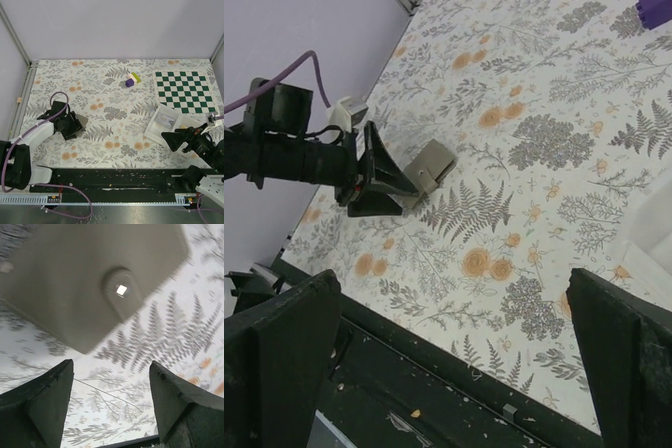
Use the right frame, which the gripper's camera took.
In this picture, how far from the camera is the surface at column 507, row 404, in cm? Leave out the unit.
41.2
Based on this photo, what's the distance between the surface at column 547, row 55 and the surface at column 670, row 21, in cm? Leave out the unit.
16.7
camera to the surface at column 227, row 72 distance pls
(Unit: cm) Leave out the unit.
77.2
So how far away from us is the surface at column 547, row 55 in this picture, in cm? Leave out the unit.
60.2
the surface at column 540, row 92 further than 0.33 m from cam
Yep
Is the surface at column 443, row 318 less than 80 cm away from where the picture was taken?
Yep
